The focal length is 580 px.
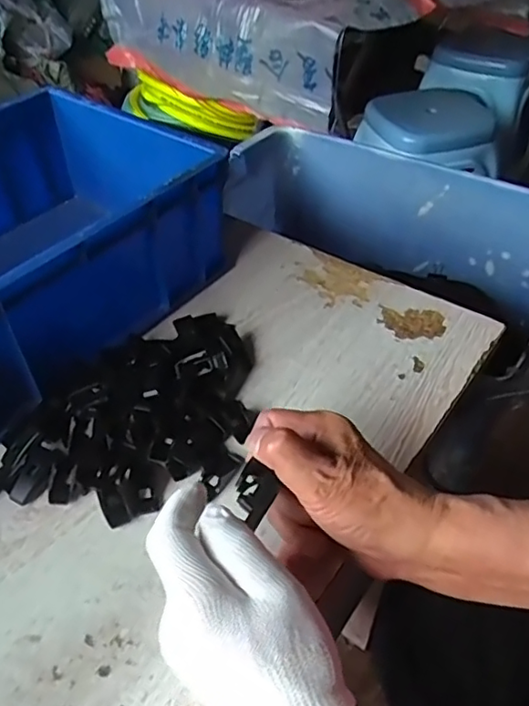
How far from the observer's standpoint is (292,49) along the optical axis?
4.031ft

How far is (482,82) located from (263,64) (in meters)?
0.724

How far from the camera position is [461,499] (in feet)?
1.071

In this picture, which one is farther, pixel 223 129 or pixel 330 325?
pixel 223 129

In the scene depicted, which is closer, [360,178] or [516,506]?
[516,506]

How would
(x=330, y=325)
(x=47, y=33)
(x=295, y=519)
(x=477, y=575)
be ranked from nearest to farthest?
(x=477, y=575) → (x=295, y=519) → (x=330, y=325) → (x=47, y=33)

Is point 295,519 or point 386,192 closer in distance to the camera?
point 295,519

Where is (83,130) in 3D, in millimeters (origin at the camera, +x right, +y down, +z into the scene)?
(-192, -235, 610)

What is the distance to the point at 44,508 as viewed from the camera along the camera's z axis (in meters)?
0.407

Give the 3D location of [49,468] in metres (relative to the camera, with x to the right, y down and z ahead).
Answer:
(-0.155, 0.083, 0.417)

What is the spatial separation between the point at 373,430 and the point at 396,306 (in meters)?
0.150

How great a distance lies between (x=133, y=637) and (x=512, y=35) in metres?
1.849

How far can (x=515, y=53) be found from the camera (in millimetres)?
1667

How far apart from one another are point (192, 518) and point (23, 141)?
488mm

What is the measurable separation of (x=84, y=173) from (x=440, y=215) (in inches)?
20.40

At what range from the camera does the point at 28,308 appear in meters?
0.412

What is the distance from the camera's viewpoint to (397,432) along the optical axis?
0.448 metres

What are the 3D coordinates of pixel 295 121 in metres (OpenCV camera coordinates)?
(0.072, -0.544, 1.365)

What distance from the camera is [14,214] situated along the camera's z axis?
0.634m

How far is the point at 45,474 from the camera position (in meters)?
0.418

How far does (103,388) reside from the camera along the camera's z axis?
472mm

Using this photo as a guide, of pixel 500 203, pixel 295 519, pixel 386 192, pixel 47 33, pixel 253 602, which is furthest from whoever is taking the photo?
pixel 47 33

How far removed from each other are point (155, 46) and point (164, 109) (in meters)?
0.329
